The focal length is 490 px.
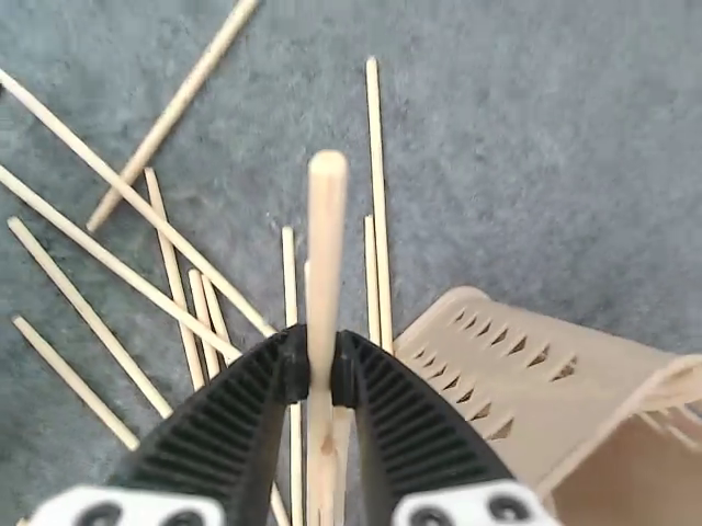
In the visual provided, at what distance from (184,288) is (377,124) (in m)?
0.13

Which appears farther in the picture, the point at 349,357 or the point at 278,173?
the point at 278,173

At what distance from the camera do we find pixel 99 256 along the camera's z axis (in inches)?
9.54

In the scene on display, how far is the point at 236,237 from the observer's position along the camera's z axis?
0.25 meters

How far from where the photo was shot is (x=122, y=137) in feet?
0.79

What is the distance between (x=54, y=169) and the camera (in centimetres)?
23.9

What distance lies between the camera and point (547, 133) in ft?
0.90

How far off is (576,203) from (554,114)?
2.00 inches

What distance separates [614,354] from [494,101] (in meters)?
0.17

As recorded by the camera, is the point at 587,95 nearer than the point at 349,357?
No

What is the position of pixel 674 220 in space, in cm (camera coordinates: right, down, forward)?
(18.2, -2.5, 29.0)

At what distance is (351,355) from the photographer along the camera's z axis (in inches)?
4.89

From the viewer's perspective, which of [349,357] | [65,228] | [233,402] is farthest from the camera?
[65,228]

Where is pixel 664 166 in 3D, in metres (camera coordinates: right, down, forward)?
(0.174, -0.056, 0.286)

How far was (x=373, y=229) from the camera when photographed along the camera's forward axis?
0.26 metres

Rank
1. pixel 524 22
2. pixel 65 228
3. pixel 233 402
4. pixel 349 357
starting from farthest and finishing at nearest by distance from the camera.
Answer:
pixel 524 22, pixel 65 228, pixel 349 357, pixel 233 402

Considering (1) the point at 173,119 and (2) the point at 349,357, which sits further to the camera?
(1) the point at 173,119

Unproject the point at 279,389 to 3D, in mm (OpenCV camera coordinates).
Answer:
(-19, 28, 112)

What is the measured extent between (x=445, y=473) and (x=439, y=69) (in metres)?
0.23

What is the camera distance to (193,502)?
0.07 meters

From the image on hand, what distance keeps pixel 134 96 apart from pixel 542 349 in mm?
216

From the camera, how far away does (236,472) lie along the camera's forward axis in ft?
0.28

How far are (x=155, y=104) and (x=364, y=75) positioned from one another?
0.345 feet
